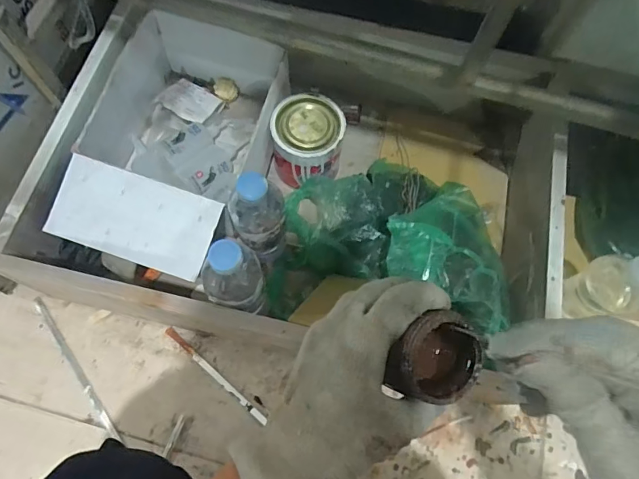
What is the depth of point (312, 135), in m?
0.58
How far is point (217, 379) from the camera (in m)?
0.59
